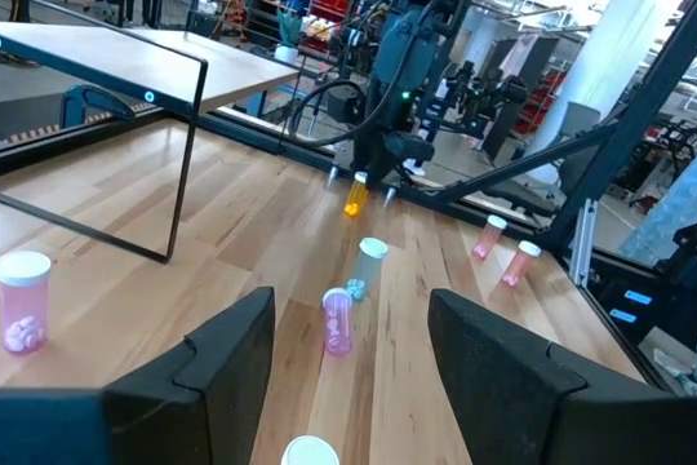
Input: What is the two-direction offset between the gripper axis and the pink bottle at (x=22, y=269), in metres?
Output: left: 0.179 / down: 0.042
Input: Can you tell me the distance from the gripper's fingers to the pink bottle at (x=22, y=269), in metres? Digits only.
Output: 0.218
